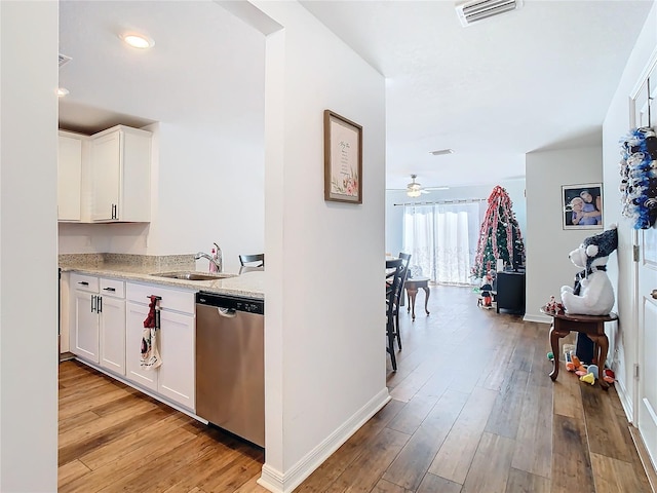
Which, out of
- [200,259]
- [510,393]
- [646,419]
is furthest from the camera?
[200,259]

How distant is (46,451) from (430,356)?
322 centimetres

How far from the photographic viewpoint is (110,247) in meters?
4.00

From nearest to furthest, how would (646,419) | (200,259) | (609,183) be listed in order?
(646,419), (609,183), (200,259)

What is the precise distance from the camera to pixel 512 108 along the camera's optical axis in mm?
3227

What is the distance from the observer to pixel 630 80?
2.33 m

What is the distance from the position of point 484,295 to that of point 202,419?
5.06m

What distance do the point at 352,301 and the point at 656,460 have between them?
1.67m

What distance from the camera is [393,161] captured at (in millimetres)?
5434

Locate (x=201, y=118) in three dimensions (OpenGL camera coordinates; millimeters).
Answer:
(-1173, 1182, -3365)

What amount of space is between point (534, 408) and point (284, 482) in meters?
1.79

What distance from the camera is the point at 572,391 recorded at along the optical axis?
8.95 ft

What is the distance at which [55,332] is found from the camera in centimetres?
81

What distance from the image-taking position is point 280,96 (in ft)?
5.52

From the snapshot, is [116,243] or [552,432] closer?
[552,432]

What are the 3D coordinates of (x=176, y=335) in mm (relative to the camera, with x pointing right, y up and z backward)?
(-986, -574, -2354)

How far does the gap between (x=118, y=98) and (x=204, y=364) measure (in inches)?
87.6

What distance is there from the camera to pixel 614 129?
2.96 meters

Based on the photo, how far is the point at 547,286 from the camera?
191 inches

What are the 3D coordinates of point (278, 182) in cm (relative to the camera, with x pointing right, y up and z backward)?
(-23, 30, -169)

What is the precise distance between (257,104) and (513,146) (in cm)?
334

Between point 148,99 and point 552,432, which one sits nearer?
point 552,432

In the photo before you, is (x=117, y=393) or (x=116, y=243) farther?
(x=116, y=243)
